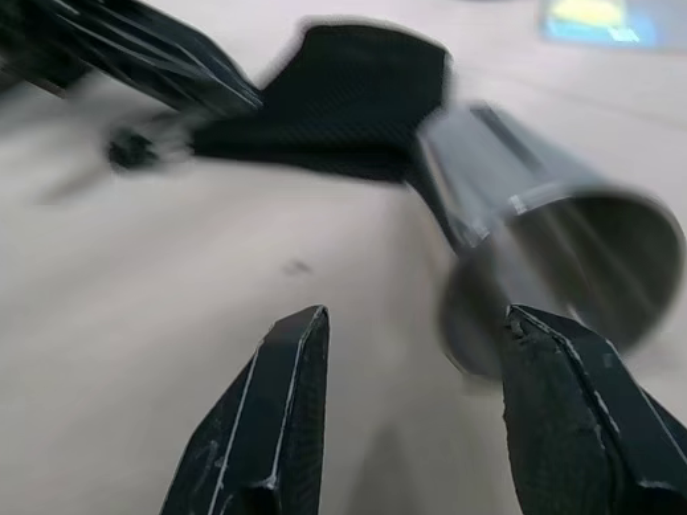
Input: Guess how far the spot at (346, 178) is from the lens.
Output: about 21.9 cm
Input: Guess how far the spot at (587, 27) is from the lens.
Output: about 35.8 cm
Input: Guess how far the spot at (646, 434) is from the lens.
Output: about 5.9 cm
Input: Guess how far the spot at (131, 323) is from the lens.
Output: about 15.4 cm
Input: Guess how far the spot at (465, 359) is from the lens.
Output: about 13.2 cm
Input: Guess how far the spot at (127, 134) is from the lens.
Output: about 23.2 cm
